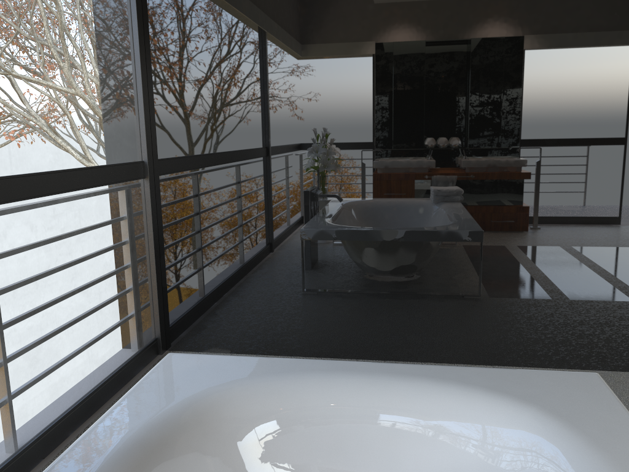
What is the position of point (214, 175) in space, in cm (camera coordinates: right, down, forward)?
(-53, -29, 289)

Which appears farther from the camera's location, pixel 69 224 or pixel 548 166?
pixel 69 224

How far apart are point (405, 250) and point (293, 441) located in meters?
1.46

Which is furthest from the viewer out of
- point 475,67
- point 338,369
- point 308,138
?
point 308,138

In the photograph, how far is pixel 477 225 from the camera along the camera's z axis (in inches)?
107

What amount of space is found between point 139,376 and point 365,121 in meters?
1.73

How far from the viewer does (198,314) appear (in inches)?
120

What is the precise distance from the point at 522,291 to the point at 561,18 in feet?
4.27

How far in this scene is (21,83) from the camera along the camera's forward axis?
3.52m

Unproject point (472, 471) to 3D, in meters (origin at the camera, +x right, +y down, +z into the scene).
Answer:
(0.41, 0.62, 1.40)

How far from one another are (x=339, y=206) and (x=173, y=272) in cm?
100

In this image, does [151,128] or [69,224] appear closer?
[151,128]

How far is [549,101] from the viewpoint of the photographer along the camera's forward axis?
2562mm

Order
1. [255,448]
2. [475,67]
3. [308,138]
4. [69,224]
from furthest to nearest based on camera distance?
[69,224] → [308,138] → [475,67] → [255,448]

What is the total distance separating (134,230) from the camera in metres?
6.37

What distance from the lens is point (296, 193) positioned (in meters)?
2.83

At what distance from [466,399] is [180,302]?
6.42ft

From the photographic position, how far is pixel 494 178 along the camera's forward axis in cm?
266

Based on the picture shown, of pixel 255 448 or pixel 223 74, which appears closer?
pixel 255 448

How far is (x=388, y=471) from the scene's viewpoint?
1500 mm

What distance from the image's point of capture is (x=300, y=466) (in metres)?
1.52

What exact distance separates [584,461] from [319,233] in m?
1.82

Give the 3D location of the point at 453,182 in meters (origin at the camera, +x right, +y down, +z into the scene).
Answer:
(0.69, -0.24, 2.70)
